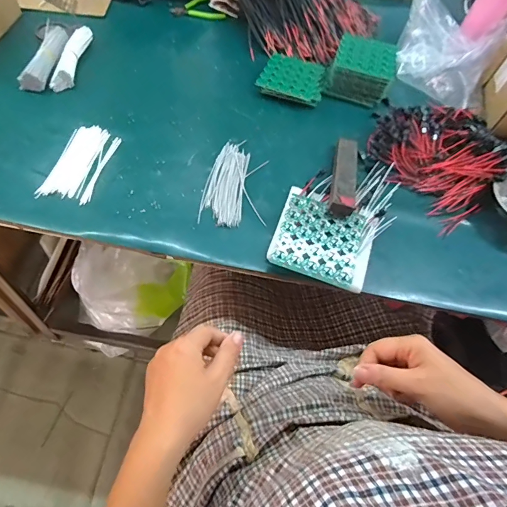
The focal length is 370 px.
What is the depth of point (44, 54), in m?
0.679
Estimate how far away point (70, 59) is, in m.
0.693
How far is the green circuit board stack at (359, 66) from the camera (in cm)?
73.8
